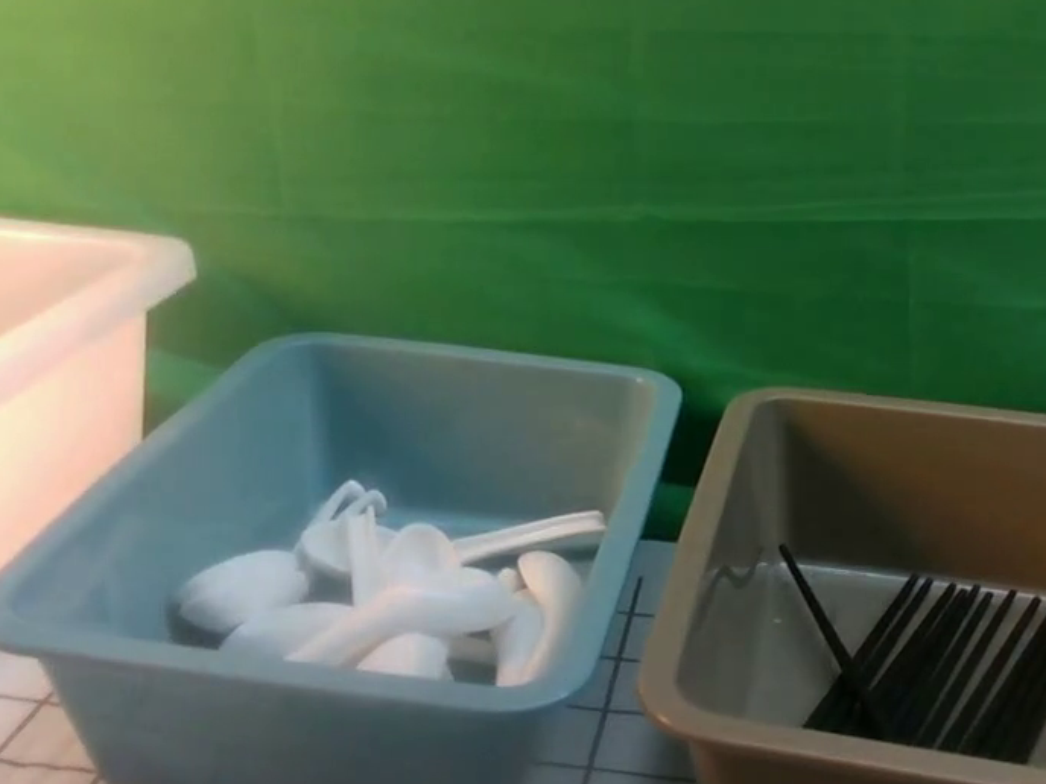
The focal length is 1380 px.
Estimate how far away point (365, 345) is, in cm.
72.5
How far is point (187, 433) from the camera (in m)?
0.637
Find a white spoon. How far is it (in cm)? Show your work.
Position in the image: (452, 603)
Edges: (311, 639), (505, 590)
Apparent span = sqrt((505 - 311)^2 + (639 - 590)^2) = 200 px
Real span ≈ 8.7 cm
Distance from the camera = focal length * real span / apparent span = 1380 * 8.7 / 200 = 60.0 cm
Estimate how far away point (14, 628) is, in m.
0.498
